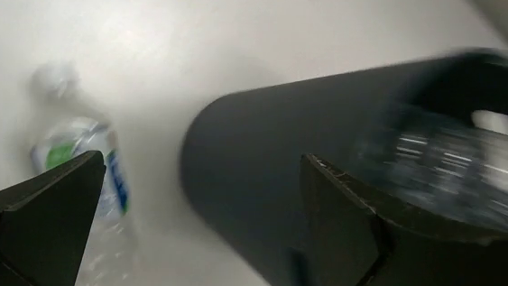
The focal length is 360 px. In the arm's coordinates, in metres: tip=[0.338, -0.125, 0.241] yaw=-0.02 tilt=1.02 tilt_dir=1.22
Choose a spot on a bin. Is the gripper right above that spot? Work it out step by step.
Bin: pixel (273, 162)
Where the gripper would land: (117, 149)
Error right in the picture ≈ 0.071 m
Error up in the picture ≈ -0.006 m
Picture right, in the arm's axes = (cos(yaw), sin(yaw)) = (cos(-0.02), sin(-0.02)) = (1.000, -0.020)
Picture up, in the arm's axes = (-sin(yaw), cos(yaw)) = (0.020, 1.000)
Move = error right × picture right + error up × picture up = 0.071 × (1.000, -0.020) + (-0.006) × (0.020, 1.000) = (0.071, -0.007) m
Target = tip + move = (0.338, -0.125) + (0.071, -0.007) = (0.409, -0.132) m
Distance to move = √(0.071² + (-0.007)²) = 0.071 m
Lined up (within 0.02 m)? 0.071 ≥ 0.02, so no
